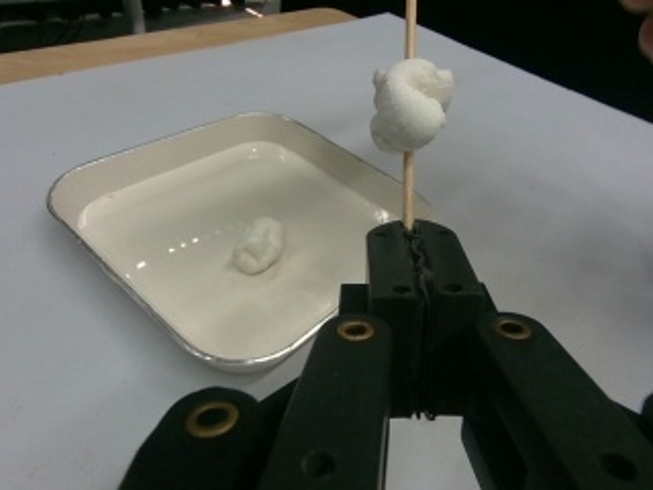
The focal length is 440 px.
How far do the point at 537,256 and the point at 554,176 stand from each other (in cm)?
10.3

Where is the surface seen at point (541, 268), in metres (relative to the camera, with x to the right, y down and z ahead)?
(0.125, 0.014, 0.246)

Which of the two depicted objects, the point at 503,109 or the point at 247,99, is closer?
the point at 247,99

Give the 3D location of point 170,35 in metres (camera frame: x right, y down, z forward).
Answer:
(-0.158, -0.214, 0.467)

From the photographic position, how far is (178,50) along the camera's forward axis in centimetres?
43.8

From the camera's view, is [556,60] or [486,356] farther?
[556,60]

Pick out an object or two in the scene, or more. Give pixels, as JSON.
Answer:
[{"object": "thin wooden skewer", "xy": [407, 174]}]

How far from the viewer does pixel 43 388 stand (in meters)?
0.169

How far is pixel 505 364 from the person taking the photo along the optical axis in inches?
2.45

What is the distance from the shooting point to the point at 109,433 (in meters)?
0.159

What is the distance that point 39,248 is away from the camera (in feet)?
0.713

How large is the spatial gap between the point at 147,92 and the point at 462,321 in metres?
0.327

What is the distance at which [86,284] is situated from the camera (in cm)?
20.5

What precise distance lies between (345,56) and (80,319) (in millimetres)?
354

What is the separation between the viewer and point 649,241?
278 mm

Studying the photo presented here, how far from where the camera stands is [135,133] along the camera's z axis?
29.6 cm

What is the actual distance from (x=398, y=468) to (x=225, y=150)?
0.696 feet

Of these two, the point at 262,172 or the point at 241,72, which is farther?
the point at 241,72
